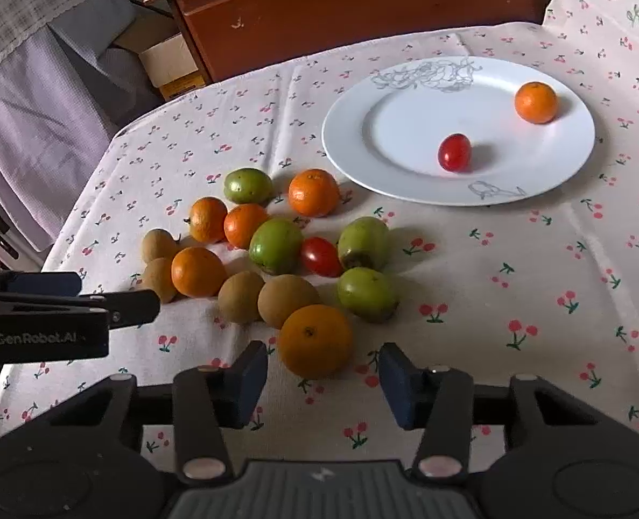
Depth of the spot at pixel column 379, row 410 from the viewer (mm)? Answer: 163 millimetres from the camera.
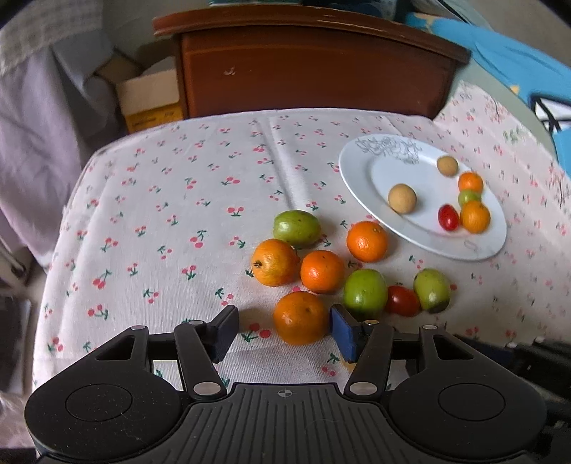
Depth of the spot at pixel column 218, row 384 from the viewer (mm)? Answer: 64 millimetres from the camera.
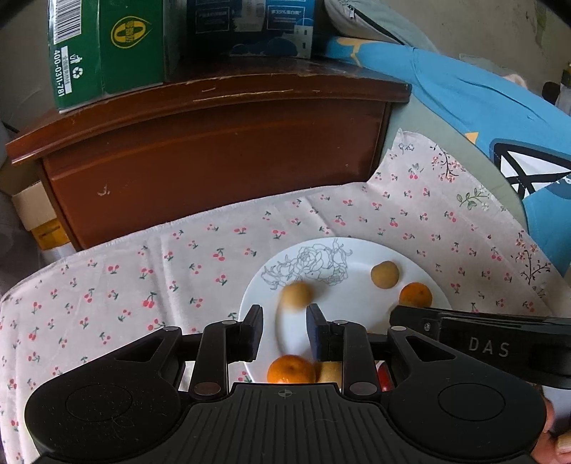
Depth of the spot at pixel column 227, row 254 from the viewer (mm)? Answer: 276 millimetres from the camera.
